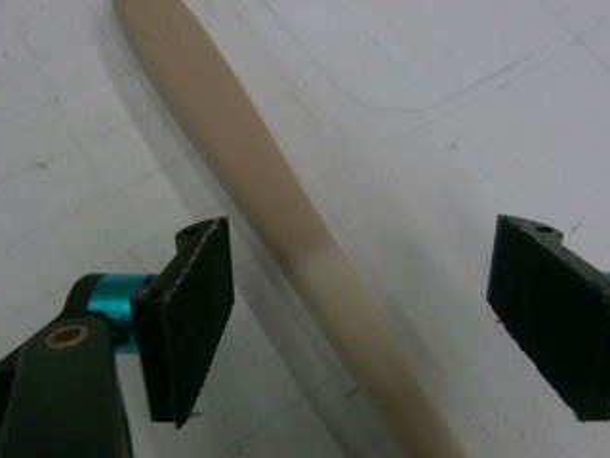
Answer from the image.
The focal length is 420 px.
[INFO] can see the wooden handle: YES
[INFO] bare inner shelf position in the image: no bare inner shelf in this image
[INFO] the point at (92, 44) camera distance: 14.2 cm
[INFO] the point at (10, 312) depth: 11.1 cm
